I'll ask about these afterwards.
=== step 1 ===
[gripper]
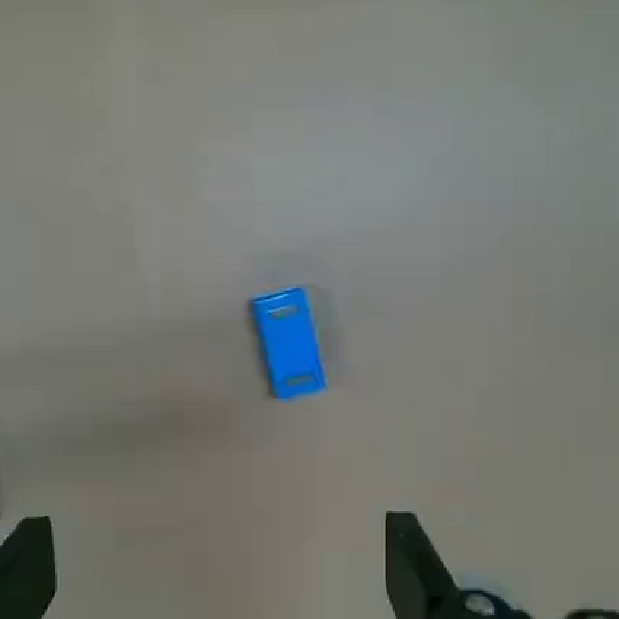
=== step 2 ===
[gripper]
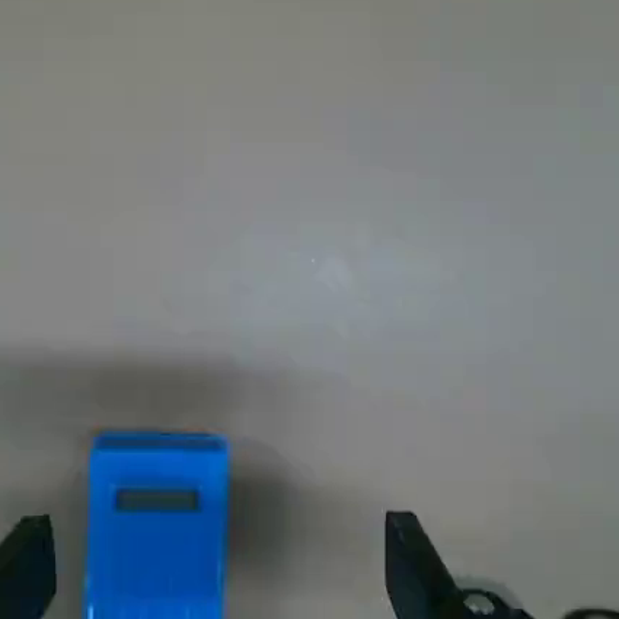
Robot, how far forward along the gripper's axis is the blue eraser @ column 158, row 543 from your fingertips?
Close to 5.0 centimeters.
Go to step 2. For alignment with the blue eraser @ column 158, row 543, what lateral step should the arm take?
That's 2.8 centimeters left.
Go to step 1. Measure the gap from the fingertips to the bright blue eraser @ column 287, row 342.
42.1 centimeters, roughly.
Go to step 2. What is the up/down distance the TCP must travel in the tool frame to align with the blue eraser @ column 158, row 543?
Move 3.5 centimeters down.
